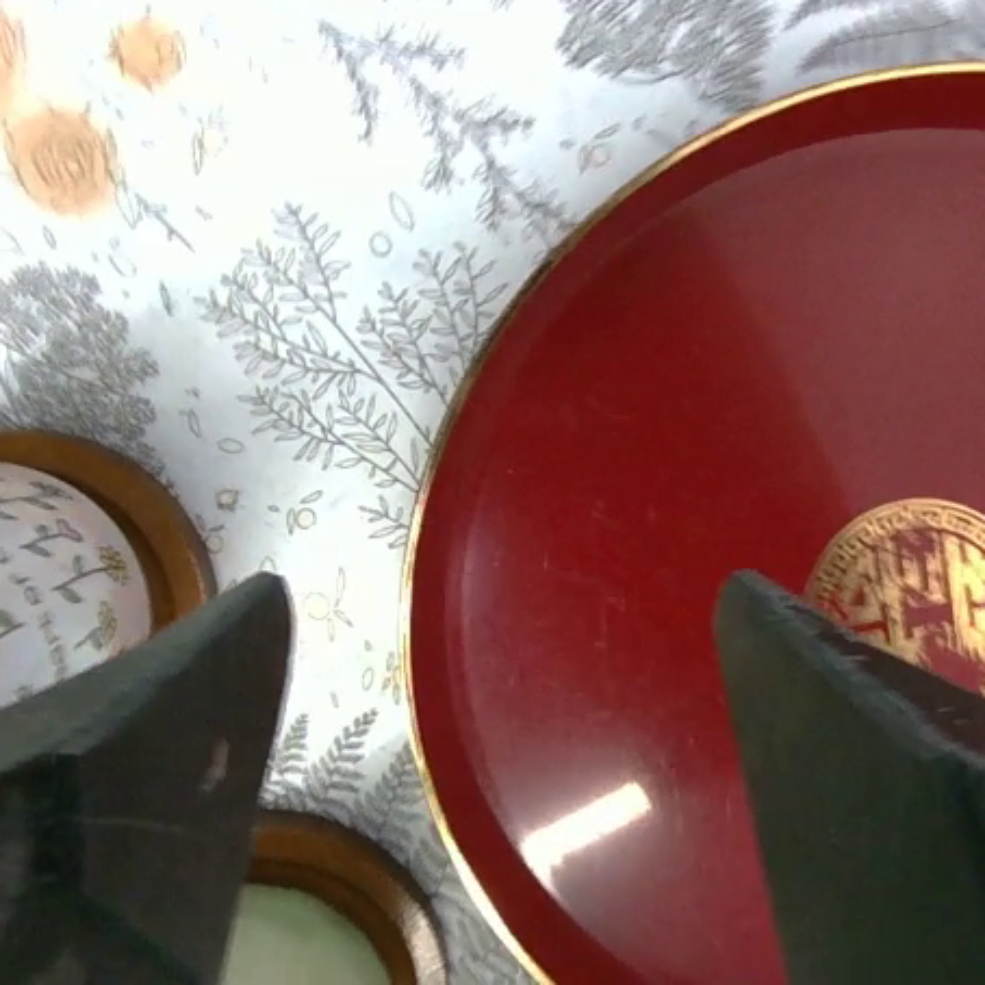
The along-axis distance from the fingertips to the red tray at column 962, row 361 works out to 114 millimeters.
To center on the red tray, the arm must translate right.
